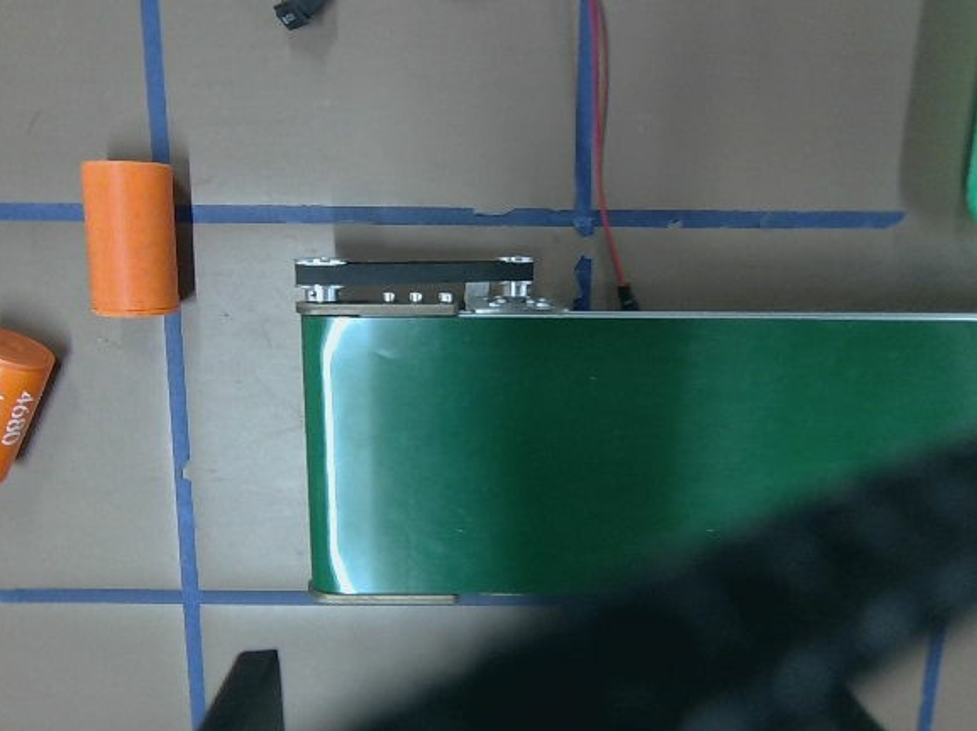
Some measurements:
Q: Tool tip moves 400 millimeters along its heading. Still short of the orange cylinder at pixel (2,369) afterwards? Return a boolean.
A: False
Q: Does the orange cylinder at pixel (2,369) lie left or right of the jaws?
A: left
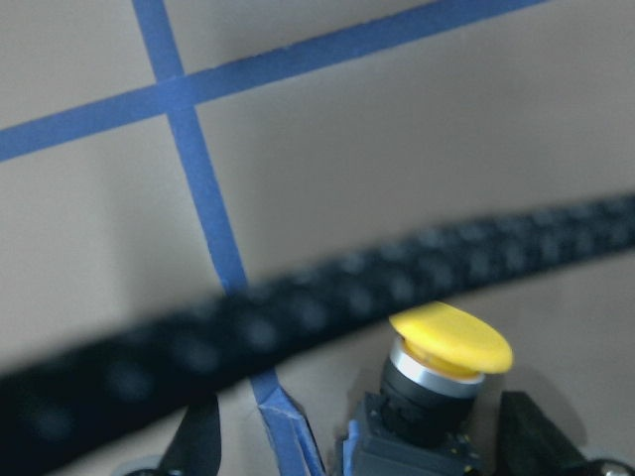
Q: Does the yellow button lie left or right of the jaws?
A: right
